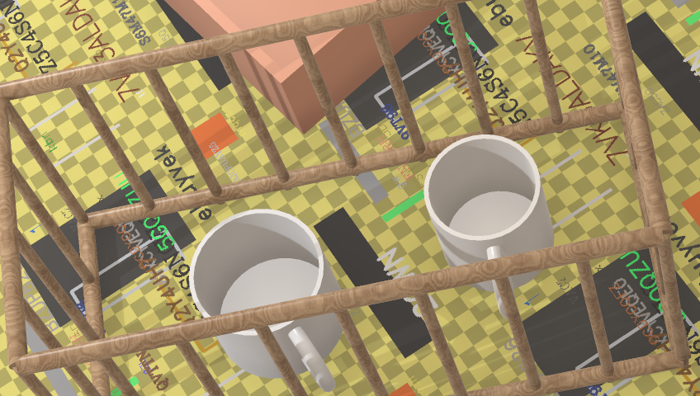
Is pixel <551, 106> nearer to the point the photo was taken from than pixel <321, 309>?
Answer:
no
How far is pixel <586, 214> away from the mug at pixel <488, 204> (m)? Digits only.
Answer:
0.07
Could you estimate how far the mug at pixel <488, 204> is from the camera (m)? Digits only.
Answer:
1.55
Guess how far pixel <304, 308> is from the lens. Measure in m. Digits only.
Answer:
1.32
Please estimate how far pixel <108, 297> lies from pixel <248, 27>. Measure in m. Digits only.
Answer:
0.22
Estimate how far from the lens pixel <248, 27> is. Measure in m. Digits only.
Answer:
1.64
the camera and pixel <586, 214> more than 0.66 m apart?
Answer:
yes
